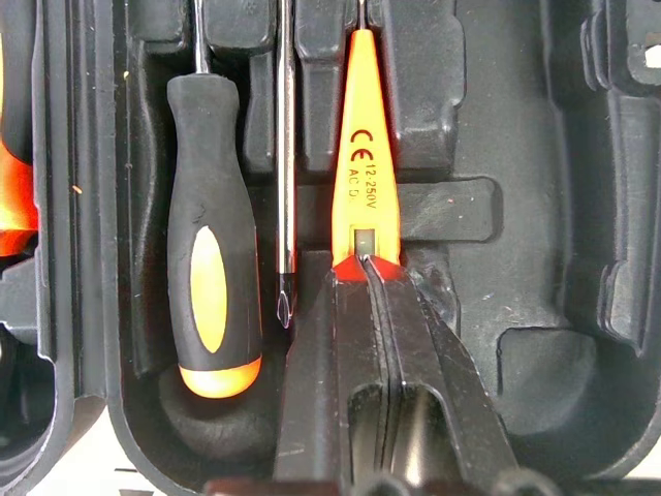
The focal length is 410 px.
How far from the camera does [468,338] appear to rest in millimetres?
124

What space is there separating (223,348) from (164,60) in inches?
3.10

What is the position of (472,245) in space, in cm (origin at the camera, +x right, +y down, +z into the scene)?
(4.3, -0.1, 12.3)

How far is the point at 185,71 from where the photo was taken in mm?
113

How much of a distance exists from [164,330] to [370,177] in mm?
70

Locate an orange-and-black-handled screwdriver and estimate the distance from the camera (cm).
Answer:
(212,280), 10.2 cm

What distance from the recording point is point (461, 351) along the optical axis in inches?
2.64

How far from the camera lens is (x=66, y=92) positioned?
99mm

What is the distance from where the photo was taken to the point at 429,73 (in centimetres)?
10.4

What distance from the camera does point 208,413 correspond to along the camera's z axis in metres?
0.118

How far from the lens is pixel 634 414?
0.105 m

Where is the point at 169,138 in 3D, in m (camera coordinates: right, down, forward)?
(-0.044, -0.030, 0.110)

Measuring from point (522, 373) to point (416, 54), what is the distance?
0.319ft

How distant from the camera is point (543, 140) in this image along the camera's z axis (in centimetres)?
12.1

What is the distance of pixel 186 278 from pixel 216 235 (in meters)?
0.013

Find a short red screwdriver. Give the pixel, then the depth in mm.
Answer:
[362,155], 106 mm
